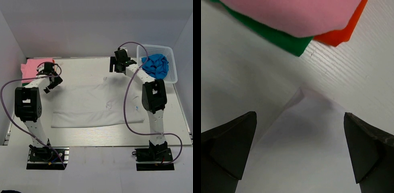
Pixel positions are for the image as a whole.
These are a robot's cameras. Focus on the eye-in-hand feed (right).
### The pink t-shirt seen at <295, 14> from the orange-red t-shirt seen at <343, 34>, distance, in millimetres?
Straight line: 62 millimetres.

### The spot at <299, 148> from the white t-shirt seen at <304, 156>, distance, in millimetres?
Straight line: 15 millimetres.

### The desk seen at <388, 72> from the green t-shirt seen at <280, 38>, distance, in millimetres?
Straight line: 131 millimetres.

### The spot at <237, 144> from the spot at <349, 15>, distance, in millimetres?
Straight line: 118 millimetres.

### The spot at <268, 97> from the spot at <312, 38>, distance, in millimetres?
Straight line: 78 millimetres.

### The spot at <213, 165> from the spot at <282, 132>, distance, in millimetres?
Straight line: 110 millimetres.

